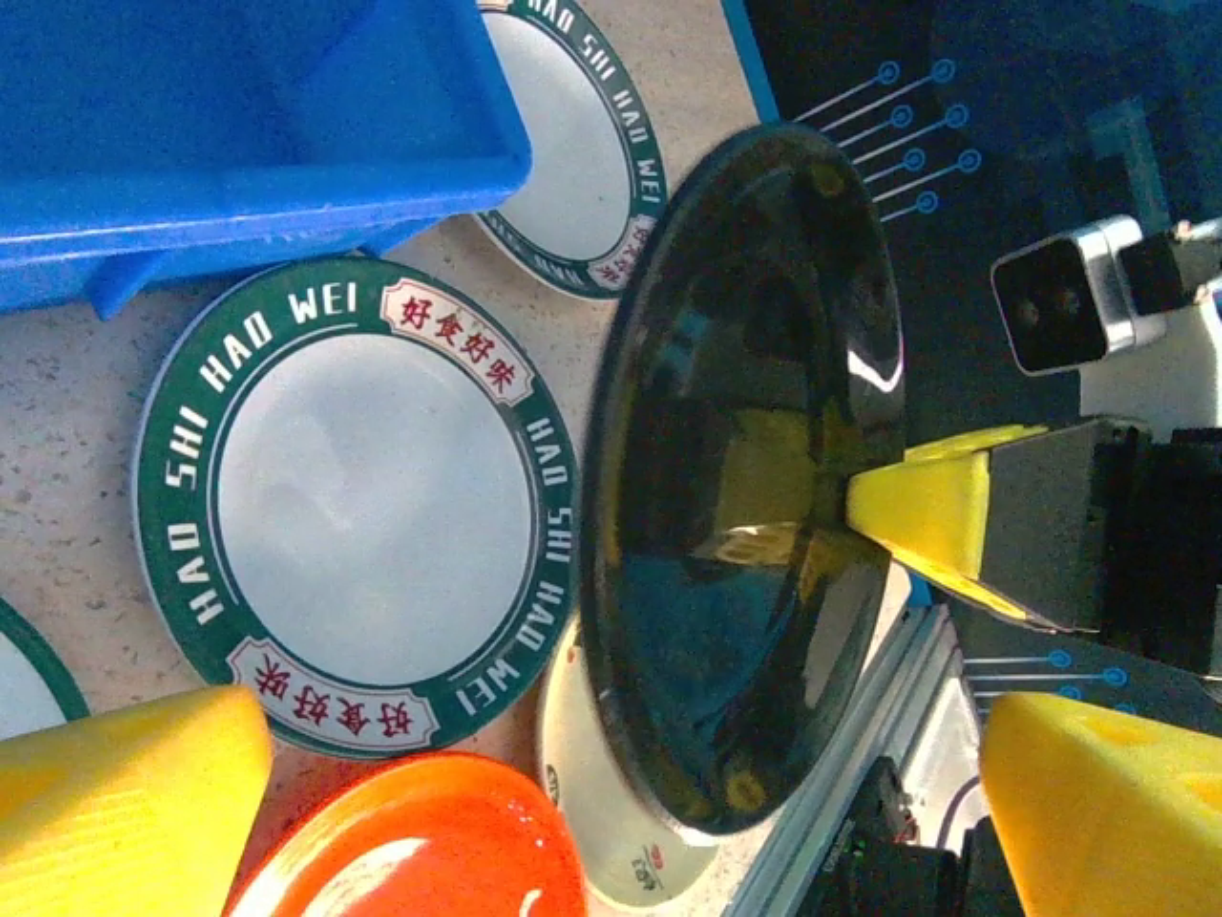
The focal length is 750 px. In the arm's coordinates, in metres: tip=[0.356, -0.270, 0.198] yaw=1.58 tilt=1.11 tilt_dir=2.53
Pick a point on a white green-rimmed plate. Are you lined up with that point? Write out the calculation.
White green-rimmed plate: at (41, 696)
Spot straight below the gripper: (136, 722)
Offset right in the image ≈ -0.025 m
Offset up in the image ≈ 0.005 m
Image right, in the arm's axes = (cos(yaw), sin(yaw)) = (cos(1.58), sin(1.58)) = (-0.009, 1.000)
Image up, in the arm's axes = (-sin(yaw), cos(yaw)) = (-1.000, -0.009)
Move = offset right × image right + offset up × image up = -0.025 × (-0.009, 1.000) + 0.005 × (-1.000, -0.009) = (-0.005, -0.025) m
Target = tip + move = (0.356, -0.270) + (-0.005, -0.025) = (0.351, -0.295) m
Distance to move = √((-0.005)² + (-0.025)²) = 0.025 m
Lined up (within 0.02 m)? 0.025 ≥ 0.02, so no
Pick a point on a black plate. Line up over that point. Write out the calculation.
Black plate: at (753, 520)
Spot straight below the gripper: (136, 722)
Offset right in the image ≈ 0.076 m
Offset up in the image ≈ 0.047 m
Image right, in the arm's axes = (cos(yaw), sin(yaw)) = (cos(1.58), sin(1.58)) = (-0.009, 1.000)
Image up, in the arm's axes = (-sin(yaw), cos(yaw)) = (-1.000, -0.009)
Move = offset right × image right + offset up × image up = 0.076 × (-0.009, 1.000) + 0.047 × (-1.000, -0.009) = (-0.048, 0.076) m
Target = tip + move = (0.356, -0.270) + (-0.048, 0.076) = (0.308, -0.194) m
Distance to move = √((-0.048)² + 0.076²) = 0.090 m
Already lined up (within 0.02 m)? 0.090 ≥ 0.02, so no
